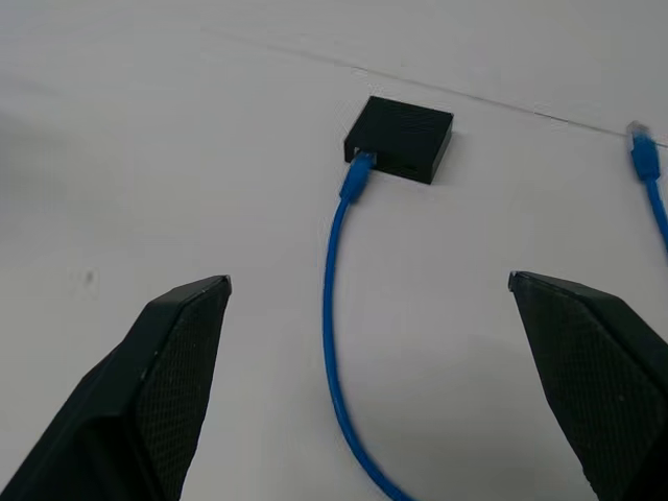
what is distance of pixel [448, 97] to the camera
The depth is 25.3 centimetres.
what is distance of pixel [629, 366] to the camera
The depth is 6.2 centimetres.
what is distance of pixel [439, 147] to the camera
The depth is 21.3 centimetres.
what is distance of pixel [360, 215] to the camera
The depth is 21.2 centimetres.
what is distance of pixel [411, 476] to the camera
The depth is 13.7 centimetres.
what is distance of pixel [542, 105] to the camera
The depth is 24.2 centimetres.
